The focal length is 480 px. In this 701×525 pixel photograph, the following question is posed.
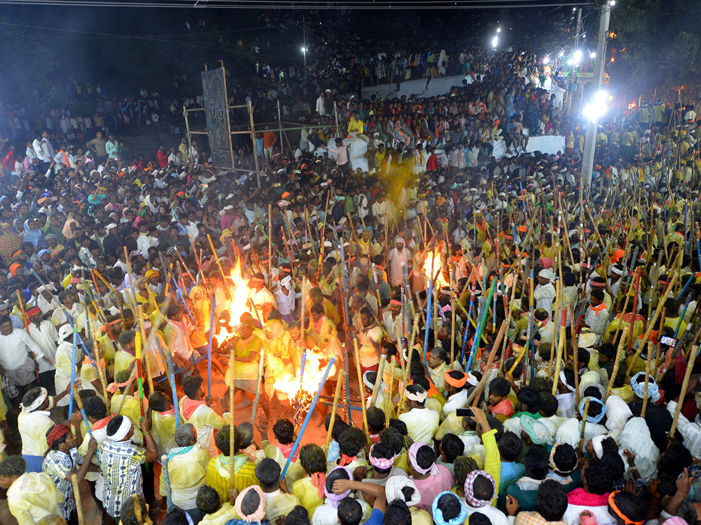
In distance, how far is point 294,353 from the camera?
5.28 metres

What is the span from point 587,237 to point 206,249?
21.3ft

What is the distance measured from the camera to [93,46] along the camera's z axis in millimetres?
18922

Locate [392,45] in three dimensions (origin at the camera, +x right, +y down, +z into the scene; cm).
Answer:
(213, -1112, 2444)

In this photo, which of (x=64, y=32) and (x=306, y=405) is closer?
(x=306, y=405)

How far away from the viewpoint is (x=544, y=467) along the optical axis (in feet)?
10.4

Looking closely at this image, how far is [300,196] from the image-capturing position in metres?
9.94

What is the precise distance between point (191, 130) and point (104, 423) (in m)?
17.9

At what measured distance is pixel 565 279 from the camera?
20.5 ft

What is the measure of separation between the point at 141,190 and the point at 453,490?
1129 cm

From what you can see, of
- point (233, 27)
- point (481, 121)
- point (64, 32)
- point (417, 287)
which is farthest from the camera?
point (233, 27)

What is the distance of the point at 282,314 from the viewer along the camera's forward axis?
6527 millimetres

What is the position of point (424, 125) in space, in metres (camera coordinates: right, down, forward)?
(2.27, -4.21, 14.70)

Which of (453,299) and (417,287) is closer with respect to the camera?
(453,299)

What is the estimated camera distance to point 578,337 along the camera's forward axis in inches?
199

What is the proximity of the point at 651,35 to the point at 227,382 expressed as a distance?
22493 mm

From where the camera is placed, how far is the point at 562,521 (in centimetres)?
290

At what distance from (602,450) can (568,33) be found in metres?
24.9

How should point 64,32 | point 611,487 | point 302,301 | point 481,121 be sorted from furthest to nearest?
point 64,32 → point 481,121 → point 302,301 → point 611,487

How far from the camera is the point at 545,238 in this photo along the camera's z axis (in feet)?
26.1

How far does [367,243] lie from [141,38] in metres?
17.1

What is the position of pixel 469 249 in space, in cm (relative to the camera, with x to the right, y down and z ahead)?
(160, -18, 645)

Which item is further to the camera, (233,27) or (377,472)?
(233,27)
